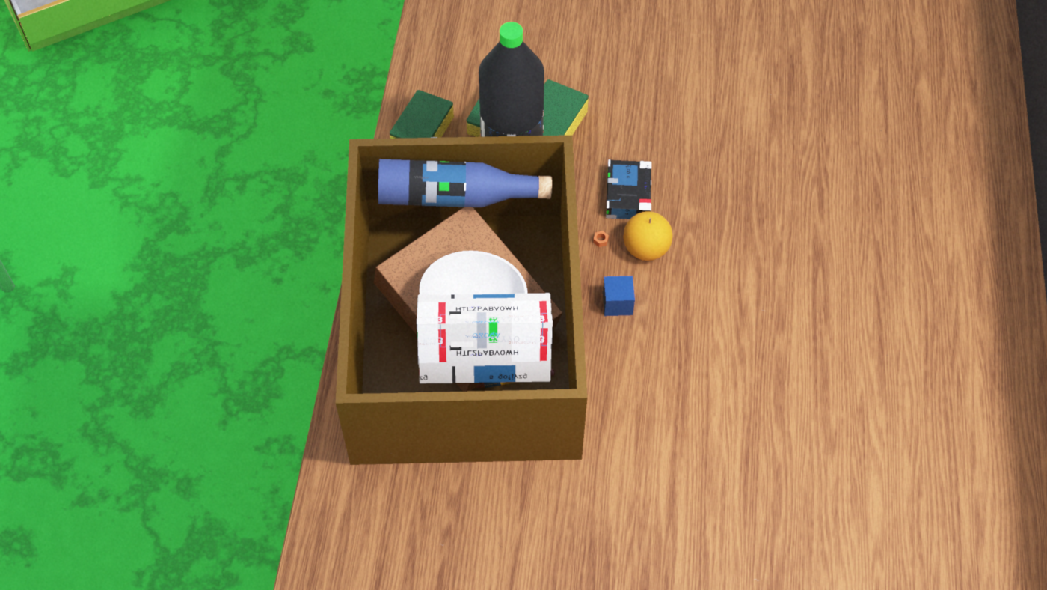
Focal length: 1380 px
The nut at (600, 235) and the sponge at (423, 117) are 0.32 m apart.
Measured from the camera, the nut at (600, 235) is 1.97 m away.
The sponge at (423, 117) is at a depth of 2.05 m.
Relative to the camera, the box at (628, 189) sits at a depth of 1.99 m.
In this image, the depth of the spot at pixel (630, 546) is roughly 1.72 m.
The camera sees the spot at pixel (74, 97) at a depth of 3.25 m.
